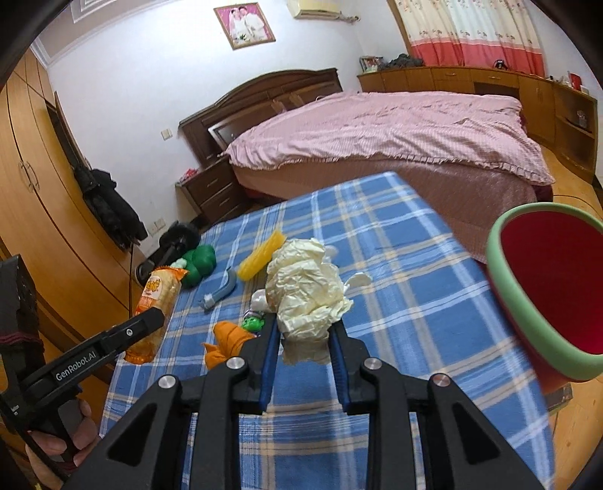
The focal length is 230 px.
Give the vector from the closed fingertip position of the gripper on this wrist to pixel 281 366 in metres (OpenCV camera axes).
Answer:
(-0.021, 0.064, 0.079)

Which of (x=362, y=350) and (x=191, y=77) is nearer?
(x=362, y=350)

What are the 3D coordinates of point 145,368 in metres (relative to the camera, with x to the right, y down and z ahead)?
(-0.235, 0.159, 0.261)

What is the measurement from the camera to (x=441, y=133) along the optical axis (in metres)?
0.597

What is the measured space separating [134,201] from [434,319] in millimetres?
2143

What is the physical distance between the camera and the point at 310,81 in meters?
2.094

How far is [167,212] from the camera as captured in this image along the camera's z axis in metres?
1.780

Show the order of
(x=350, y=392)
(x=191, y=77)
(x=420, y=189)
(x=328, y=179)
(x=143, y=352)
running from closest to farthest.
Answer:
(x=350, y=392)
(x=143, y=352)
(x=420, y=189)
(x=328, y=179)
(x=191, y=77)

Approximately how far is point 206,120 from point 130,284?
1.535 metres

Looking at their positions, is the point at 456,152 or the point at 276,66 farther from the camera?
the point at 276,66

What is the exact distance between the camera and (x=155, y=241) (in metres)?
1.781

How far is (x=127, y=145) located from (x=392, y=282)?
84.27 inches

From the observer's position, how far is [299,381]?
0.623 ft

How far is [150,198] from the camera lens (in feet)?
5.356

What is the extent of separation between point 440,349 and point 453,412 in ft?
0.457

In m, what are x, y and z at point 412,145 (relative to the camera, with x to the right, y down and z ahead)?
(0.377, -0.403, 0.660)

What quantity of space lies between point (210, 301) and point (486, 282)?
0.340 meters

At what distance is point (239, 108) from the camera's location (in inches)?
70.57

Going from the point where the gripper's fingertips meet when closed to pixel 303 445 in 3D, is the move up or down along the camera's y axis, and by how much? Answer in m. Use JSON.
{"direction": "down", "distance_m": 0.111}

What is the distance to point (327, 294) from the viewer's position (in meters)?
0.114

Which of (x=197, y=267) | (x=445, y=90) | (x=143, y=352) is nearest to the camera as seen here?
(x=143, y=352)

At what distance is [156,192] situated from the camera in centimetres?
165.3

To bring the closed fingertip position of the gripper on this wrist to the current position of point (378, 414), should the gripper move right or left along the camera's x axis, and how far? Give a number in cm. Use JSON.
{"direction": "right", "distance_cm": 2.0}

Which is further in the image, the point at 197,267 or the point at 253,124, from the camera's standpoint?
the point at 253,124

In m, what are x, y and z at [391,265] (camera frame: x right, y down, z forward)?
(0.100, 0.004, 0.249)

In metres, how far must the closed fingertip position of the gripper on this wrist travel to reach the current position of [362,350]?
0.050

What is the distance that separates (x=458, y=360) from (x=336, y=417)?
11.0 centimetres
